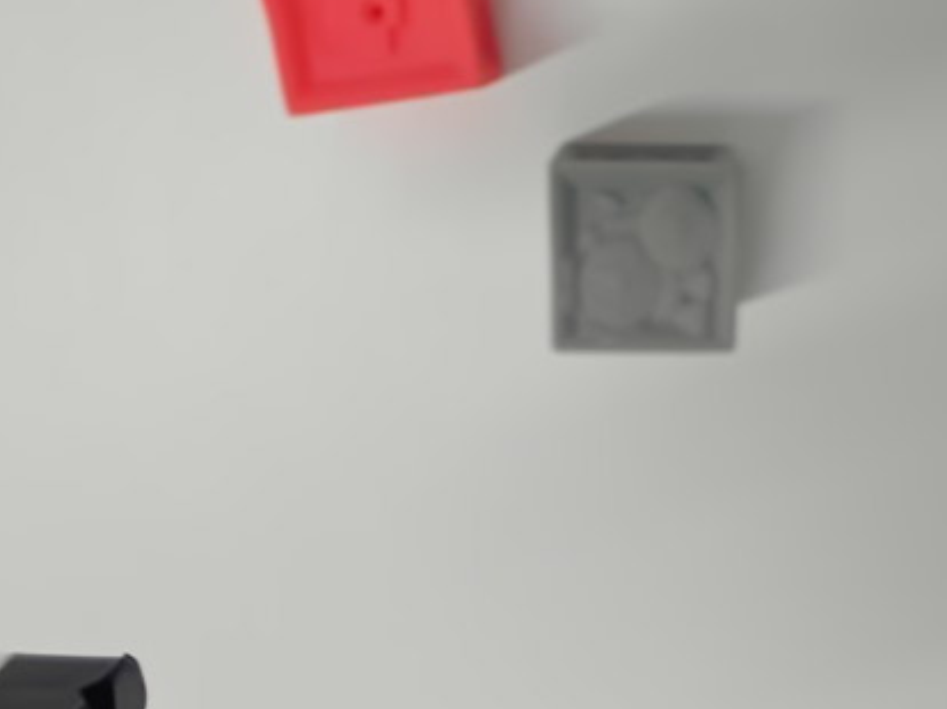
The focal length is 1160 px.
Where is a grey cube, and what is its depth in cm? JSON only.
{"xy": [646, 245], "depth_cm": 32.6}
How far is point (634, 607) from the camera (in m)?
0.415
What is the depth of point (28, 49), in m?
0.360
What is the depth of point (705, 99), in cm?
36.3
